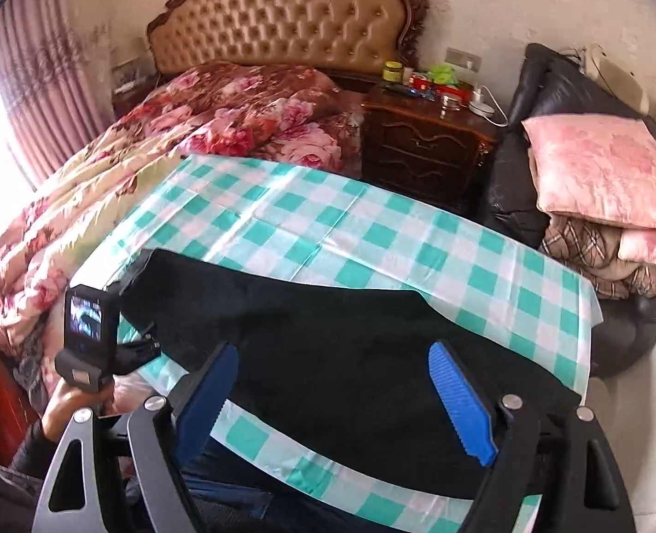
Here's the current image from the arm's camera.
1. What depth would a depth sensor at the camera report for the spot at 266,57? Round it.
Roughly 135 centimeters.
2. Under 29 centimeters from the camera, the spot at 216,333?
no
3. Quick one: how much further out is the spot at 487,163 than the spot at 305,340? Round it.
My estimate is 53 centimeters.
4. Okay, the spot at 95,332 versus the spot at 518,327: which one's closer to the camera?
Looks like the spot at 95,332.
